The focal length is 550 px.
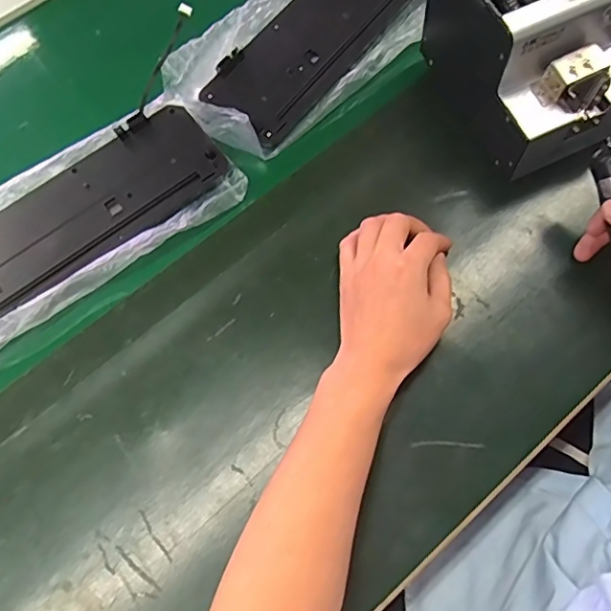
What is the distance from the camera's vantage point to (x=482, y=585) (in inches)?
20.13

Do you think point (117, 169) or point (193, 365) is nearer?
point (193, 365)

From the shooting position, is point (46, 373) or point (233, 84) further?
point (233, 84)

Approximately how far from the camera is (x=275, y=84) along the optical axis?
56.9cm

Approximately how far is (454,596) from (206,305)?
35.4 cm

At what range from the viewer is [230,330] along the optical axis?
0.505 m

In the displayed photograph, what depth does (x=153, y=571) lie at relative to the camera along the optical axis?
1.487 ft

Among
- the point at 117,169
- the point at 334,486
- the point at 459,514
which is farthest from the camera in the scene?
the point at 117,169

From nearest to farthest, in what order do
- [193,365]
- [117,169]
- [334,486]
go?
[334,486] → [193,365] → [117,169]

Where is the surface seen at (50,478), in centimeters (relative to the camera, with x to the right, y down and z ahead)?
(-21.2, 14.3, 48.3)

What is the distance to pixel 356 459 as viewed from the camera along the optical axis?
41.0 cm

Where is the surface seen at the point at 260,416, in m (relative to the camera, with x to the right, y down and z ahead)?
(-0.037, 0.094, 0.480)

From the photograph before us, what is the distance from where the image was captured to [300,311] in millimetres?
502

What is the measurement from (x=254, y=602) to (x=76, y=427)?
22.0cm

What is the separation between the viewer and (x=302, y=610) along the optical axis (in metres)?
0.373

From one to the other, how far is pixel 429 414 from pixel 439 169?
26.4 cm

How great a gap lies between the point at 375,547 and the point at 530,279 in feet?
0.873

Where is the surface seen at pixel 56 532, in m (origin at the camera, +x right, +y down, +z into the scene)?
(-0.200, 0.183, 0.470)

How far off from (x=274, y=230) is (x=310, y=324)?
10.1 cm

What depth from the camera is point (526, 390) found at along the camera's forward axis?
465 mm

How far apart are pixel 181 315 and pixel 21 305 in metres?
0.139

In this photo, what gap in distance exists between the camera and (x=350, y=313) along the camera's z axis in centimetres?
45.4

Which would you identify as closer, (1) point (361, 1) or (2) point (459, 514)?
(2) point (459, 514)
